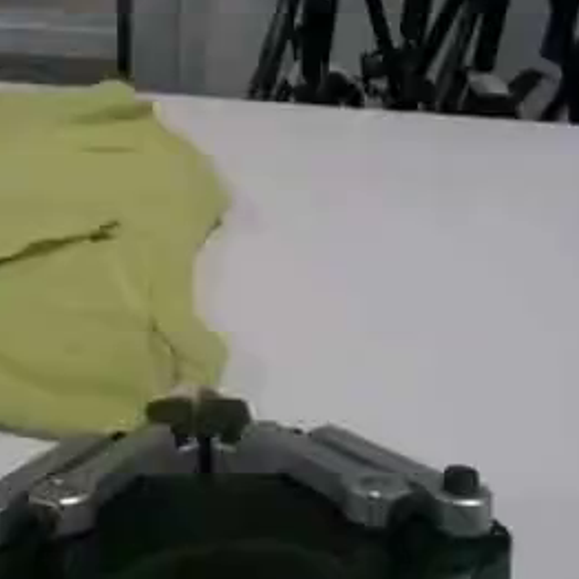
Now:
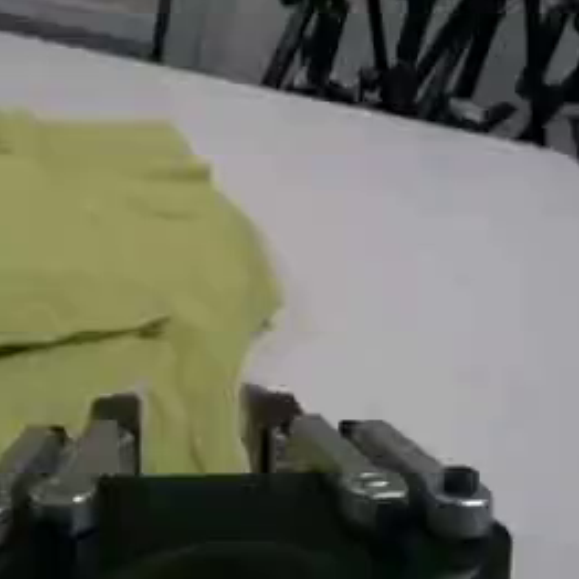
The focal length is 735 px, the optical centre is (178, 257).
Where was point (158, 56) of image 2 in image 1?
[125, 70]
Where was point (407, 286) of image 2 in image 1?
[499, 394]
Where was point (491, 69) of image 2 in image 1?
[511, 34]
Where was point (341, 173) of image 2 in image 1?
[365, 208]
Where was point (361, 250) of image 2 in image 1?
[415, 337]
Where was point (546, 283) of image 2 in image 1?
out of view
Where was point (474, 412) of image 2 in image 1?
out of view
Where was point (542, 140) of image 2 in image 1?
out of view
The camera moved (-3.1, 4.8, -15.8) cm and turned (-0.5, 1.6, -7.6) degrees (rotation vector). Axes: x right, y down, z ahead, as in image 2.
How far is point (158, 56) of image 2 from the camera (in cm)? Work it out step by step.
Same point in image 1: (125, 70)
Lens distortion: small
Corrected for the turn = (125, 70) rotated by (0.5, -1.6, 7.6) degrees = (130, 56)
Disparity in x = 130 - 158 = -28 px
Pixels from centre = 130 - 178 = -48 px
Depth = (focal length * move right - pixels from centre * move ahead) / disparity = (735 * (-3.1) - (-48) * (-15.8)) / (-28) = (-2278.5 - 758.4) / (-28) = -3036.9 / (-28) = 108.5 cm
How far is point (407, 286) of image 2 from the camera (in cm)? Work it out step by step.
Same point in image 1: (499, 394)
Lens distortion: small
Corrected for the turn = (499, 394) rotated by (0.5, -1.6, 7.6) degrees = (454, 425)
Disparity in y = 425 - 286 = 139 px
Pixels from centre = 425 - 257 = 168 px
Depth = (focal length * move down - pixels from centre * move ahead) / disparity = (735 * 4.8 - 168 * (-15.8)) / 139 = (3528 - (-2654.4)) / 139 = 6182.4 / 139 = 44.5 cm
